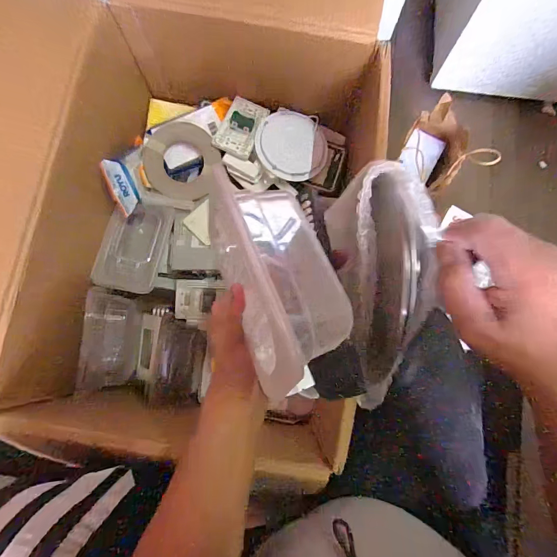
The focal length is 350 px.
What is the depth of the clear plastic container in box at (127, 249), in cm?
62.1
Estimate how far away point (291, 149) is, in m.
0.639
